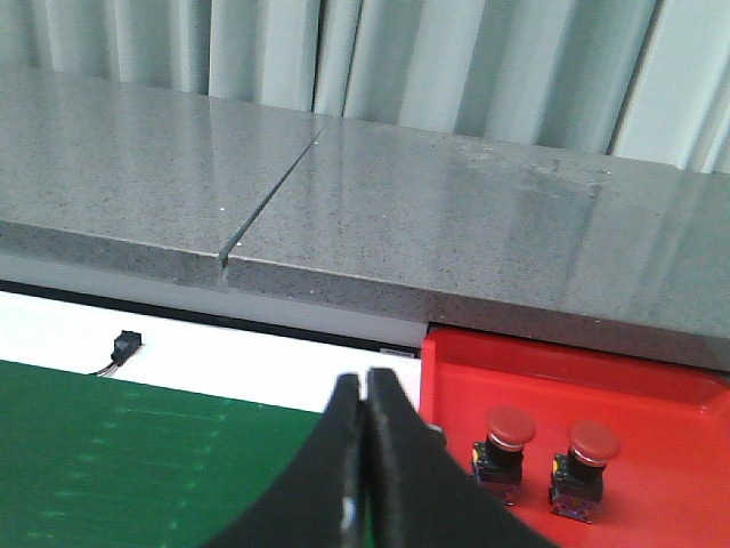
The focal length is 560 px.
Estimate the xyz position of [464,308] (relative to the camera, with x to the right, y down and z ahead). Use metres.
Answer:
(0.105, 0.049, 0.572)

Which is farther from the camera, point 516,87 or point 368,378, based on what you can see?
point 516,87

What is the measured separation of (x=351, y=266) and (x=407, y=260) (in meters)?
0.068

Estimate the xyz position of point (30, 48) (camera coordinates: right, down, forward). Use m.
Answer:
(-0.710, -0.455, 1.214)

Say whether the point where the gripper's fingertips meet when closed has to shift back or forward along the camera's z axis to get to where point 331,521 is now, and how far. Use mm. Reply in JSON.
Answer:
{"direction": "back", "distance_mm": 51}

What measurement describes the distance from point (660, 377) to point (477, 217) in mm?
294

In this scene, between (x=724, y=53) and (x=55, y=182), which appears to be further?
(x=724, y=53)

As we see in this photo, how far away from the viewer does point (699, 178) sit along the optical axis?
3.527 ft

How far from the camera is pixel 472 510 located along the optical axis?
6.7 centimetres

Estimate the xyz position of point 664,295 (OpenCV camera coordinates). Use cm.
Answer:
(32.9, 3.7, 61.5)

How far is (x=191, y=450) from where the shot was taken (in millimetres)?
384

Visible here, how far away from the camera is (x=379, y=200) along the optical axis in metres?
0.774

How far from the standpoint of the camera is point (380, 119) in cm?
117.1

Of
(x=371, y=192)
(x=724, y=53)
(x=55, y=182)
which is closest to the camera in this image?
(x=55, y=182)

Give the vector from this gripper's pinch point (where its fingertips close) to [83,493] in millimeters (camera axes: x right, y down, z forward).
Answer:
(-172, 110, 229)

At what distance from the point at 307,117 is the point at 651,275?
2.355 feet

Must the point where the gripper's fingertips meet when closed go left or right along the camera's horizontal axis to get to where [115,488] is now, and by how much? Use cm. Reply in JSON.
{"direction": "left", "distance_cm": 15.5}

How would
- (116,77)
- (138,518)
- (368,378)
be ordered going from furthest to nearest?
(116,77) > (138,518) > (368,378)

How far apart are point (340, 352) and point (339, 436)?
53.5 centimetres

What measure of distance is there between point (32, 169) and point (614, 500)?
0.749 meters

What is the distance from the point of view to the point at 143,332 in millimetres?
609

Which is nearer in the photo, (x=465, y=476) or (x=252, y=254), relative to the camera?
(x=465, y=476)

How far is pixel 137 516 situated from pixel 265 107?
932 mm

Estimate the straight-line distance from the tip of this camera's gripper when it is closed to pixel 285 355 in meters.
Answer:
0.497

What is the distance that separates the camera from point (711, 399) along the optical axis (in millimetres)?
587

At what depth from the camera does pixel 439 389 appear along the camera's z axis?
57.3 cm

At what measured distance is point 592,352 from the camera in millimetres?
589
